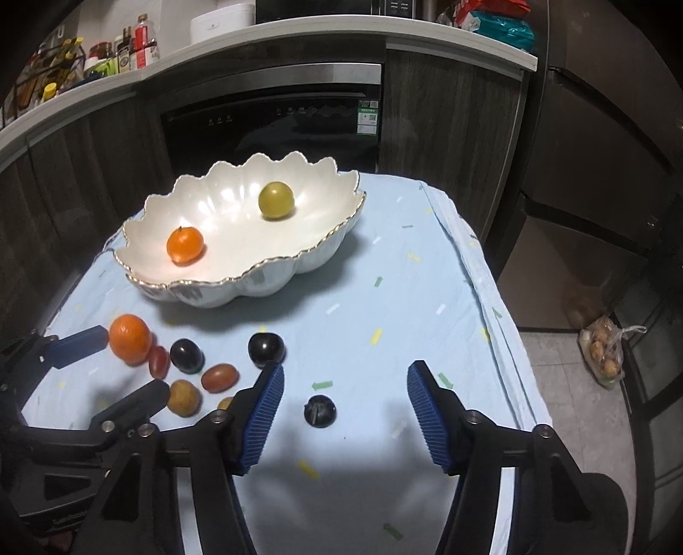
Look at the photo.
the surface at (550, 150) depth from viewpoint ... 0.37 metres
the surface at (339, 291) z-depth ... 0.24 metres
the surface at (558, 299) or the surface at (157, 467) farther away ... the surface at (558, 299)
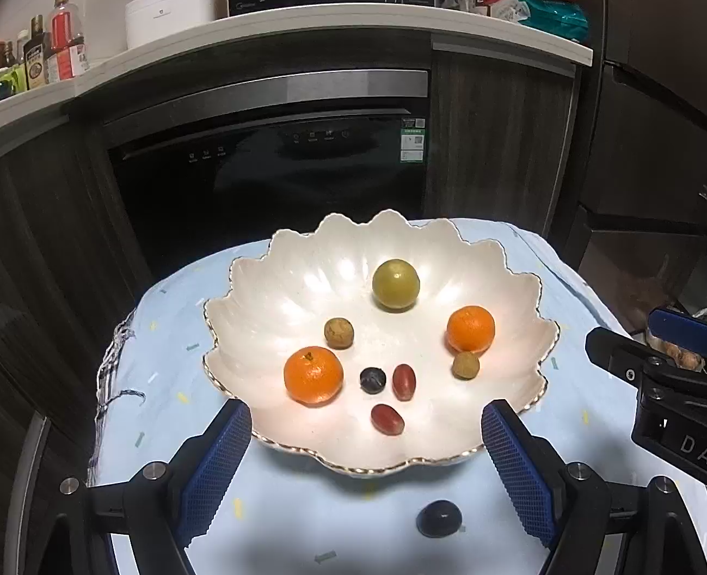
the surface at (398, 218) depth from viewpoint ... 0.36 metres
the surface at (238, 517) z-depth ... 0.18 metres
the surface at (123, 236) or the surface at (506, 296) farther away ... the surface at (123, 236)
